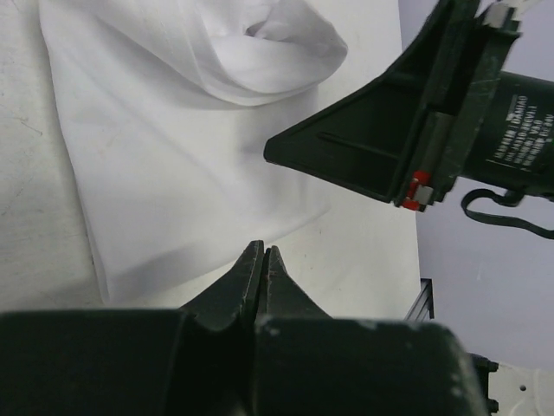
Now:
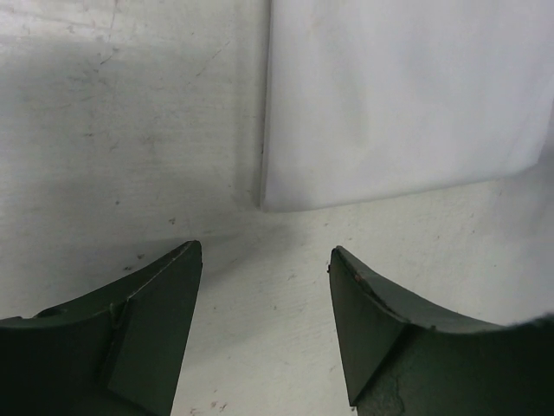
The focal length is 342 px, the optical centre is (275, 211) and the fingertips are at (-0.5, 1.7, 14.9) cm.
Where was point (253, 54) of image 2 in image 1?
[59, 182]
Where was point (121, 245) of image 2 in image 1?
out of view
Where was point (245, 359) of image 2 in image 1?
out of view
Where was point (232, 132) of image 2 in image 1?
[56, 254]
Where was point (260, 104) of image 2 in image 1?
[78, 224]
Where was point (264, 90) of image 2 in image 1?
[79, 210]
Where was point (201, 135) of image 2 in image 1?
[20, 267]
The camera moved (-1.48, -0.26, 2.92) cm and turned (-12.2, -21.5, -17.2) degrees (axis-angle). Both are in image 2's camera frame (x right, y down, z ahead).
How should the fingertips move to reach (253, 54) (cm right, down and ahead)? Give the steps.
Same point in image 1: (59, 182)
Lens distortion: small, but the point shifts too little to triangulate reliably
Depth: about 13.6 cm
Right of the camera = (x - centre x) * depth / focal length = (253 - 275) * 13.6 / 342 = -0.9 cm
Down from the camera = (y - centre y) * depth / focal length = (54 - 211) * 13.6 / 342 = -6.2 cm
From the fingertips = (right, down, depth) - fingertips = (-0.9, -6.2, 13.6) - (-0.5, 1.7, 14.9) = (-0.4, -7.9, -1.3) cm
If I closed now, would that point be between the fingertips? no
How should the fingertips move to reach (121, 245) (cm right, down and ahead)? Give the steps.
Same point in image 1: out of view, so can't triangulate
Depth: about 13.3 cm
Right of the camera = (x - centre x) * depth / focal length = (121 - 275) * 13.3 / 342 = -6.0 cm
Down from the camera = (y - centre y) * depth / focal length = (245 - 211) * 13.3 / 342 = 1.3 cm
From the fingertips = (right, down, depth) - fingertips = (-6.0, 1.3, 13.3) - (-0.5, 1.7, 14.9) = (-5.5, -0.4, -1.6) cm
If I closed now, would that point be between the fingertips? no
